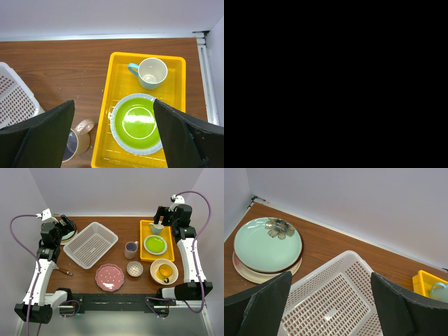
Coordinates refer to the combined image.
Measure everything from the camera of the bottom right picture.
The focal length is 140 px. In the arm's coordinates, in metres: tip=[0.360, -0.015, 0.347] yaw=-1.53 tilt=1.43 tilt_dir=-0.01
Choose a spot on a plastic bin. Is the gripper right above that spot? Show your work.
Plastic bin: at (332, 304)
Where the gripper would land: (295, 317)
Error right in the image ≈ 0.119 m
Error up in the image ≈ 0.047 m
Image right, in the arm's axes = (cos(yaw), sin(yaw)) = (cos(-1.53), sin(-1.53)) = (0.041, -0.999)
Image up, in the arm's axes = (-sin(yaw), cos(yaw)) = (0.999, 0.041)
Move = error right · image right + error up · image up = 0.119 · (0.041, -0.999) + 0.047 · (0.999, 0.041) = (0.052, -0.117) m
New position = tip + move = (0.360, -0.015) + (0.052, -0.117) = (0.412, -0.132) m
Length of the move = √(0.052² + (-0.117)²) = 0.128 m
Lined up (within 0.02 m)? 0.128 ≥ 0.02, so no
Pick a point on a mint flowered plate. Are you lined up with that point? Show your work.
Mint flowered plate: at (268, 244)
Where the gripper would land: (295, 317)
Error right in the image ≈ -0.127 m
Error up in the image ≈ 0.210 m
Image right, in the arm's axes = (cos(yaw), sin(yaw)) = (cos(-1.53), sin(-1.53)) = (0.041, -0.999)
Image up, in the arm's axes = (-sin(yaw), cos(yaw)) = (0.999, 0.041)
Move = error right · image right + error up · image up = -0.127 · (0.041, -0.999) + 0.210 · (0.999, 0.041) = (0.205, 0.135) m
New position = tip + move = (0.360, -0.015) + (0.205, 0.135) = (0.565, 0.120) m
Length of the move = √(0.205² + 0.135²) = 0.245 m
Lined up (within 0.02 m)? 0.245 ≥ 0.02, so no
